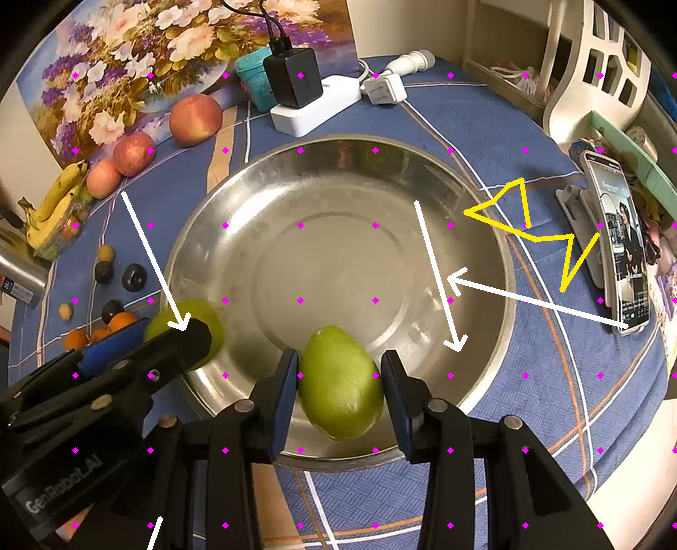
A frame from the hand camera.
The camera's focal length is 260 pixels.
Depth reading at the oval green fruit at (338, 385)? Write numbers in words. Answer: ten centimetres
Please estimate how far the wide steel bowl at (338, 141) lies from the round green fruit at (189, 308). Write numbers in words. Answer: seventeen centimetres
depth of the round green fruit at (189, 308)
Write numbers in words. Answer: twelve centimetres
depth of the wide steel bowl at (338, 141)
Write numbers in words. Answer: nineteen centimetres
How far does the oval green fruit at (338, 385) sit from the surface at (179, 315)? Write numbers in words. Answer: nine centimetres
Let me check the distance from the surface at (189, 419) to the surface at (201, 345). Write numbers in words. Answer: nine centimetres
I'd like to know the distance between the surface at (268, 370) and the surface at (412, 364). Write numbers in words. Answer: nine centimetres
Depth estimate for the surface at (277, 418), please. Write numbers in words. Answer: seven centimetres
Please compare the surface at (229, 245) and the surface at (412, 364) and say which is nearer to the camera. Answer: the surface at (412, 364)
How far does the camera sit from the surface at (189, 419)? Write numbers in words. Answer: fifteen centimetres
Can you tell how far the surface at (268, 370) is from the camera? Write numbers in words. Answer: sixteen centimetres
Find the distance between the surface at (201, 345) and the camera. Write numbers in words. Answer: eleven centimetres
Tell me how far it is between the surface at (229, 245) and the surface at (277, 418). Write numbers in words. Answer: sixteen centimetres
